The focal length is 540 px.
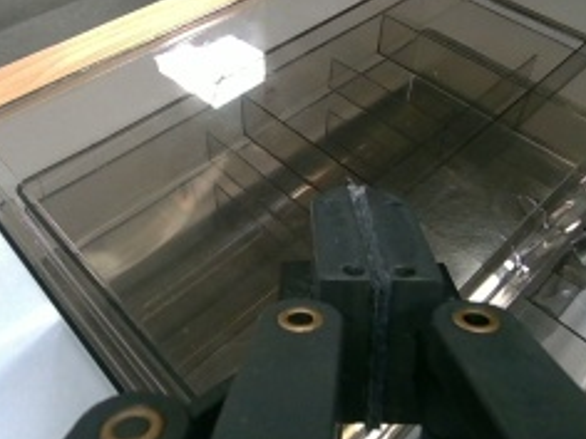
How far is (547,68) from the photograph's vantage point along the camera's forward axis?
0.776 feet

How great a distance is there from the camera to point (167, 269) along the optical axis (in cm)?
20.9

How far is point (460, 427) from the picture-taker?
66 millimetres

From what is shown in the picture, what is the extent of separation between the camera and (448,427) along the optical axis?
0.07 metres

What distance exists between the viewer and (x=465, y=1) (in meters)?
0.25

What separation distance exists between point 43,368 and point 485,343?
0.624 feet

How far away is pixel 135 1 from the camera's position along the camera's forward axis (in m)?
1.48

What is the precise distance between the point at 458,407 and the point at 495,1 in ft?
0.76

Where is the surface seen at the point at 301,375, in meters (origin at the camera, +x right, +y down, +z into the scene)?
(0.001, 0.018, 0.061)

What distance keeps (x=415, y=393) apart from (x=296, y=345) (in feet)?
0.09

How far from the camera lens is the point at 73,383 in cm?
20.5

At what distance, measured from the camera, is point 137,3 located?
1470 millimetres

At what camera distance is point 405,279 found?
8.1 centimetres

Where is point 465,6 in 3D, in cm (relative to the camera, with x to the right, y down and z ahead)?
(8.2, -10.2, 25.1)

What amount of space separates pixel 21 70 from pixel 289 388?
35.7 centimetres

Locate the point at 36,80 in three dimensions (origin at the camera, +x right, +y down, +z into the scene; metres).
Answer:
(-0.164, -0.089, 0.342)
